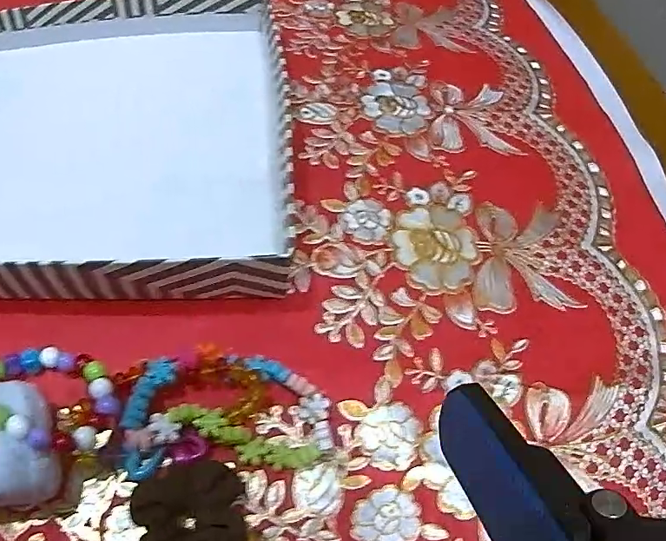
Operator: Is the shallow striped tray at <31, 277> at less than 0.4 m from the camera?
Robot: yes
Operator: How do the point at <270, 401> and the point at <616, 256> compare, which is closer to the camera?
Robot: the point at <270, 401>
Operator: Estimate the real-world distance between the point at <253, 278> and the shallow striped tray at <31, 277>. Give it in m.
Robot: around 0.100 m
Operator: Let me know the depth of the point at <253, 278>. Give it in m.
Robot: around 0.229 m
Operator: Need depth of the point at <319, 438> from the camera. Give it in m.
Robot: around 0.211 m
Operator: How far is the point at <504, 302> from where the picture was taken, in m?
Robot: around 0.264 m
